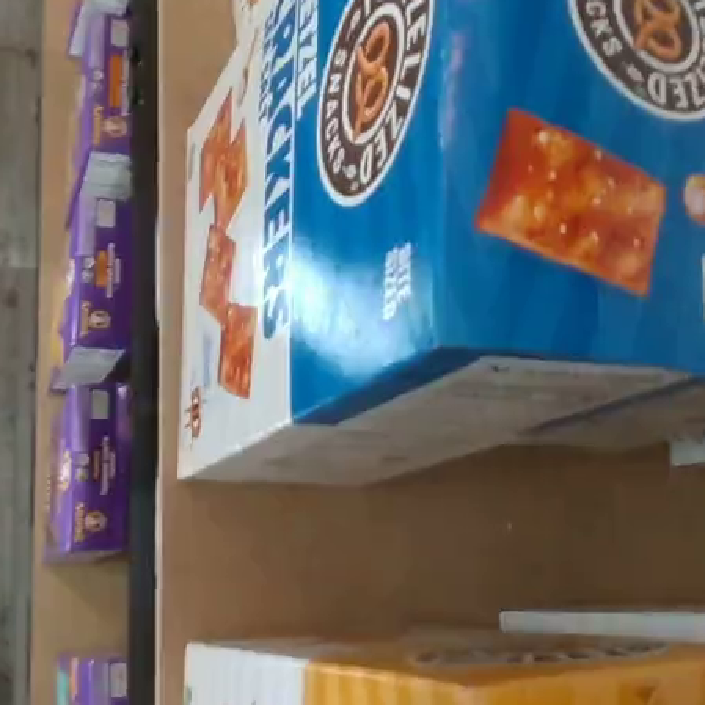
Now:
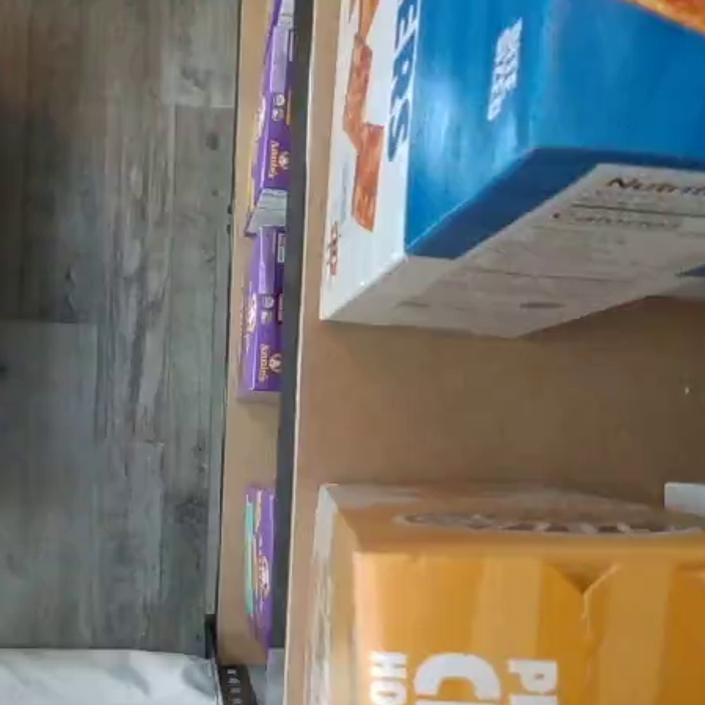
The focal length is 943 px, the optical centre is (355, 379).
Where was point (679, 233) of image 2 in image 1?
[527, 401]
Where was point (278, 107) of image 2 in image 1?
[88, 270]
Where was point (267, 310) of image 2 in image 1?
[82, 467]
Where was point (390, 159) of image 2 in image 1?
[266, 337]
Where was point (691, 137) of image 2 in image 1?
[554, 337]
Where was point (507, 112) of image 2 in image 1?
[403, 315]
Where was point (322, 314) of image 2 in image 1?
[181, 474]
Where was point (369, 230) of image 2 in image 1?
[244, 398]
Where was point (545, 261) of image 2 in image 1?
[413, 424]
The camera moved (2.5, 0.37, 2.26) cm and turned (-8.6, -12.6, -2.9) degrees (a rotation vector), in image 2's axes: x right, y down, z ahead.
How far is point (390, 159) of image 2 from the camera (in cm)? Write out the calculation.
Same point in image 1: (266, 337)
Lens distortion: small
Corrected for the turn = (266, 337) rotated by (8.6, 12.6, 2.9) degrees = (481, 193)
Shift in x = 481 - 390 = 91 px
Pixels from centre = 481 - 355 = 126 px
Depth = (focal length × move right - pixels from centre × move ahead) / shift = (943 × 2.5 - 126 × 2.26) / 91 = (2357.5 - 284.76) / 91 = 2072.74 / 91 = 22.8 cm
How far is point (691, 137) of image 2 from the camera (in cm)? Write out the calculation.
Same point in image 1: (554, 337)
Lens distortion: small
Corrected for the turn = (554, 337) rotated by (8.6, 12.6, 2.9) degrees = (797, 201)
Shift in x = 797 - 691 = 106 px
Pixels from centre = 797 - 355 = 442 px
Depth = (focal length × move right - pixels from centre × move ahead) / shift = (943 × 2.5 - 442 × 2.26) / 106 = (2357.5 - 998.92) / 106 = 1358.58 / 106 = 12.8 cm
